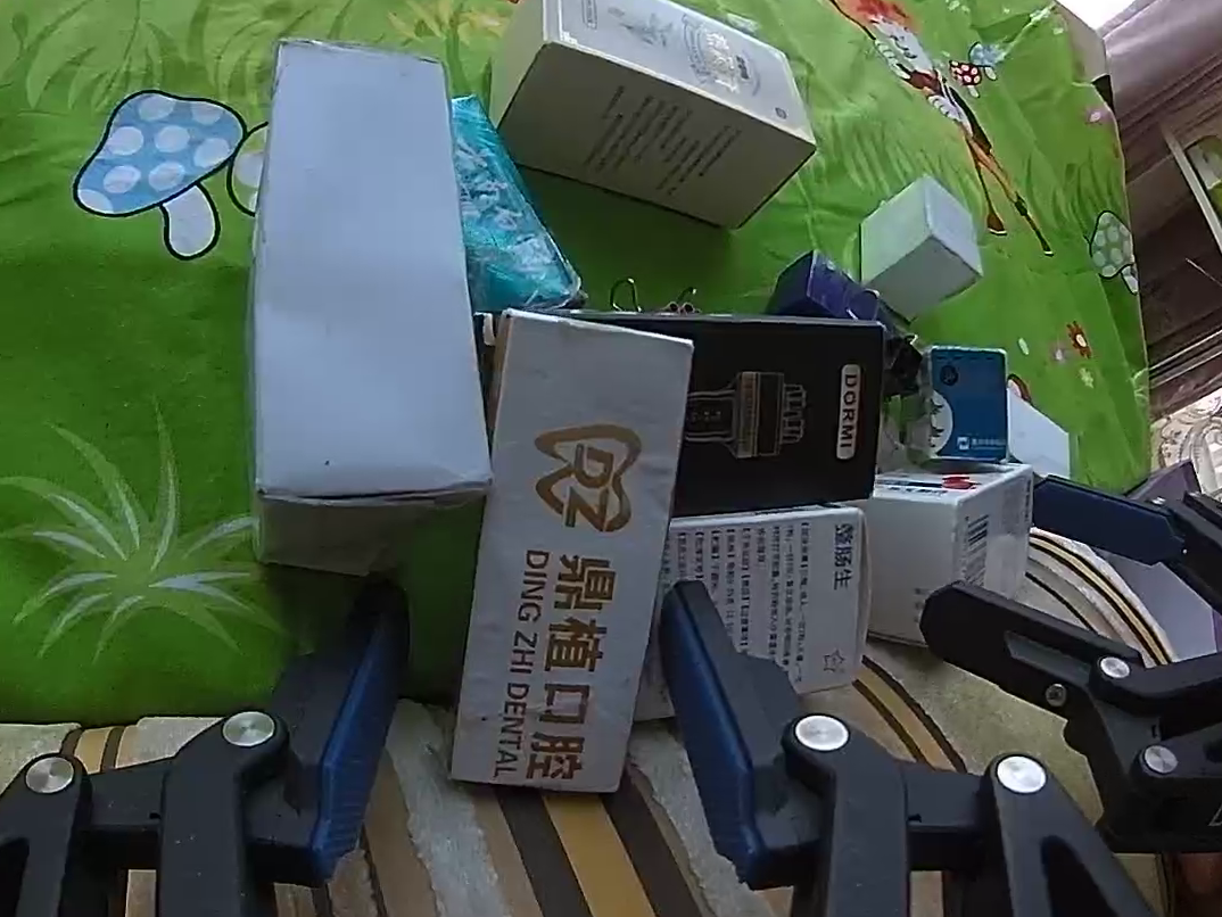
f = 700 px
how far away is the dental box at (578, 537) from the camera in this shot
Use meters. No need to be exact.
About 0.11 m.
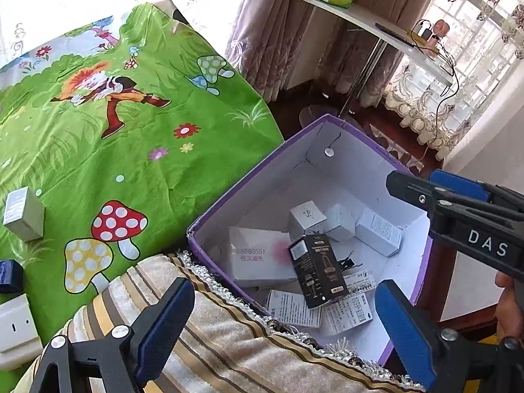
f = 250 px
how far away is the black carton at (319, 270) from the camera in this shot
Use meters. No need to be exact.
About 0.29 m.
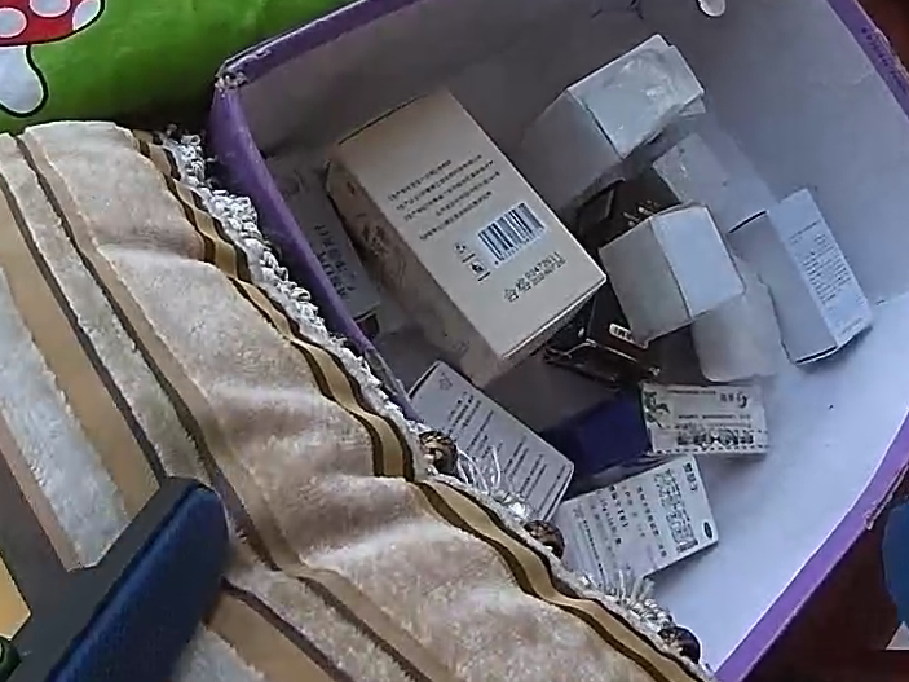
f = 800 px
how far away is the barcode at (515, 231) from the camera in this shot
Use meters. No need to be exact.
About 0.28 m.
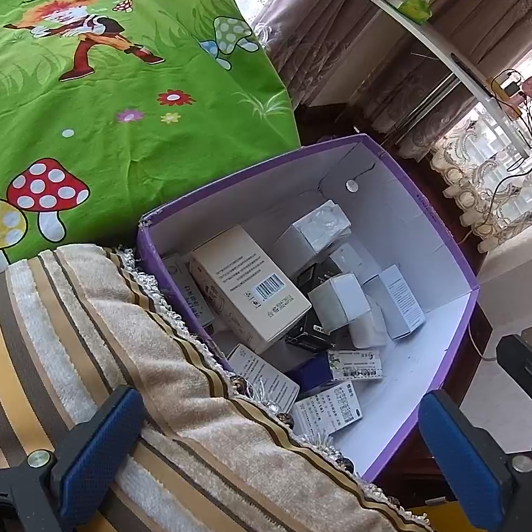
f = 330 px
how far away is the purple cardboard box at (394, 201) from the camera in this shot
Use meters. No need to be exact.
About 0.39 m.
